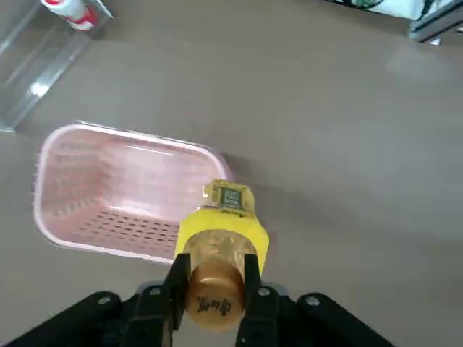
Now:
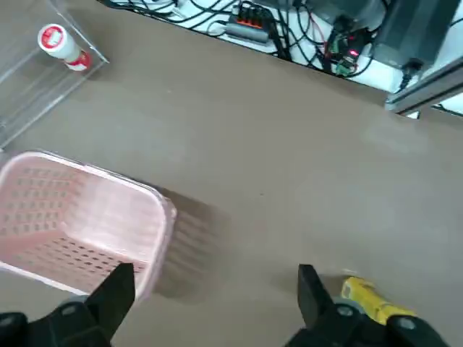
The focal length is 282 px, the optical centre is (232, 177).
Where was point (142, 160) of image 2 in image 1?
[169, 121]
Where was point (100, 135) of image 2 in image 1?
[119, 101]
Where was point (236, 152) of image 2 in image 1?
[265, 101]
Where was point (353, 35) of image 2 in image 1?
out of view
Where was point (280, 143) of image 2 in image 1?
[307, 86]
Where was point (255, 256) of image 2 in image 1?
[294, 201]
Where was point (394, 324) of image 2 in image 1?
on the gripper
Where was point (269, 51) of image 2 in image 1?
out of view
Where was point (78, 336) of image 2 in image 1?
on the gripper
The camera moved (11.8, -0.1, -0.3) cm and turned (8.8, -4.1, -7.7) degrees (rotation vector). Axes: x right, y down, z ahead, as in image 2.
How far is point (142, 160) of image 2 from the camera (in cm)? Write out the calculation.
Same point in image 1: (169, 121)
Lens distortion: small
With the camera's turn undone = (169, 121) rotated by (-8.8, 4.1, 7.7) degrees = (196, 159)
Disparity in x = 196 - 142 = 54 px
Pixels from centre = 196 - 232 = -36 px
Depth = (focal length * move right - pixels from centre * move ahead) / disparity = (282 * 11.8 - (-36) * (-0.3)) / 54 = (3327.6 - 10.8) / 54 = 3316.8 / 54 = 61.4 cm
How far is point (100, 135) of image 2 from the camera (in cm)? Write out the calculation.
Same point in image 1: (119, 101)
Lens distortion: small
With the camera's turn undone = (119, 101) rotated by (-8.8, 4.1, 7.7) degrees = (153, 135)
Disparity in x = 153 - 100 = 53 px
Pixels from centre = 153 - 232 = -79 px
Depth = (focal length * move right - pixels from centre * move ahead) / disparity = (282 * 11.8 - (-79) * (-0.3)) / 53 = (3327.6 - 23.7) / 53 = 3303.9 / 53 = 62.3 cm
